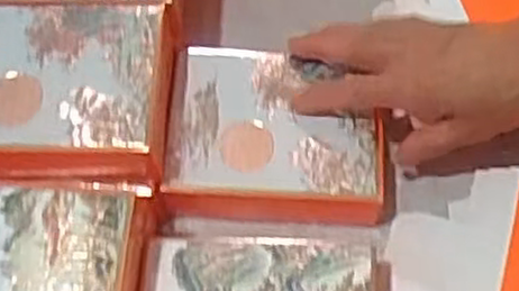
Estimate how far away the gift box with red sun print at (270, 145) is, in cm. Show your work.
Edge pixels: (167, 137), (386, 137)
True size ≈ 13.8 cm
Size in the image = 386 - 167 = 219 px
Focal length ≈ 820 px
Depth = focal length × true size / size in the image = 820 × 13.8 / 219 = 51.7 cm
